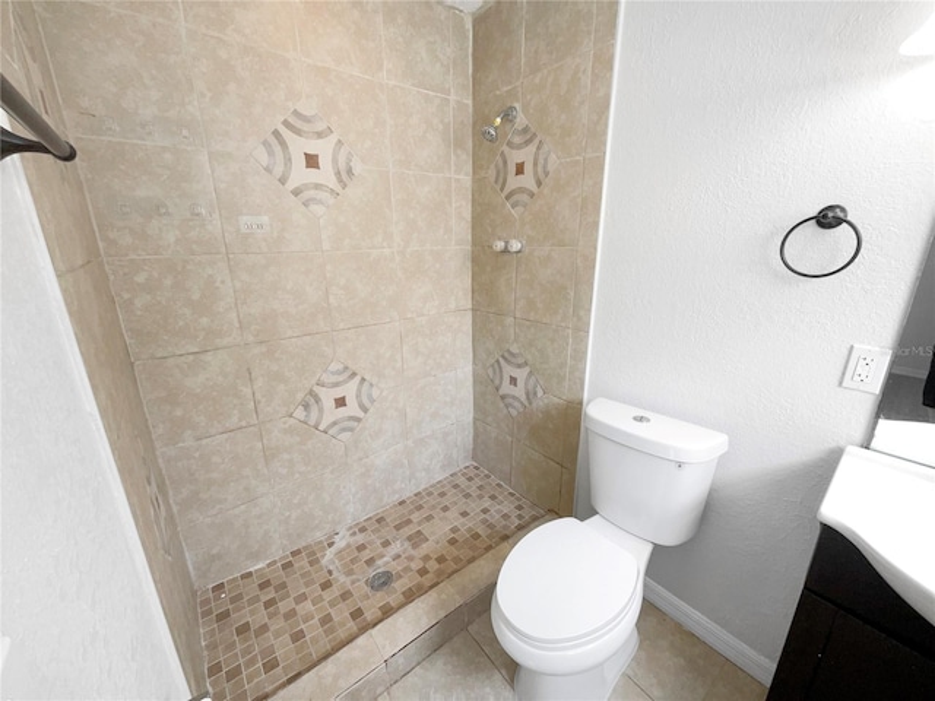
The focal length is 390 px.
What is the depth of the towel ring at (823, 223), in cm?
86.9
